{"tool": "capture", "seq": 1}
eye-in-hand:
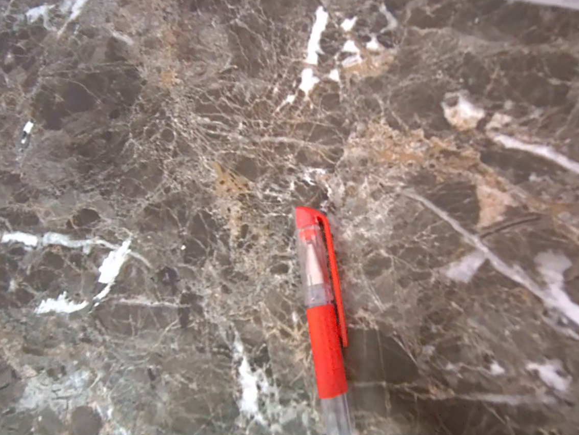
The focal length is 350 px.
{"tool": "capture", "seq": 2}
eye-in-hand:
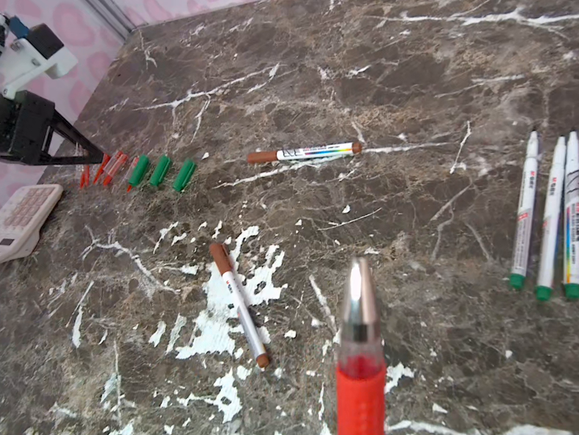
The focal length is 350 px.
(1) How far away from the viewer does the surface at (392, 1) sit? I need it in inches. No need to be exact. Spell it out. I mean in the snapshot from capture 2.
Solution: Seventeen inches.
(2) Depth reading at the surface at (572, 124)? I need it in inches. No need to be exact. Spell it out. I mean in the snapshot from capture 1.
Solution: Four inches.
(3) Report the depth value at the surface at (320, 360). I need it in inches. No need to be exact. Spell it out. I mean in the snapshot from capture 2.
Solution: Eleven inches.
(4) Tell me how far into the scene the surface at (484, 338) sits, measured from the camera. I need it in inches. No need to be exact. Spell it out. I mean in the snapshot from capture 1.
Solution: Four inches.
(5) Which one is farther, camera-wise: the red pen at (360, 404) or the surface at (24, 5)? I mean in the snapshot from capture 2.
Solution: The surface at (24, 5).
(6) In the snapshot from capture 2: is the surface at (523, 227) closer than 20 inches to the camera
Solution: Yep.
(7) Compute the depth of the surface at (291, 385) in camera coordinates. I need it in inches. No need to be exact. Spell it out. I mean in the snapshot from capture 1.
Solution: Five inches.
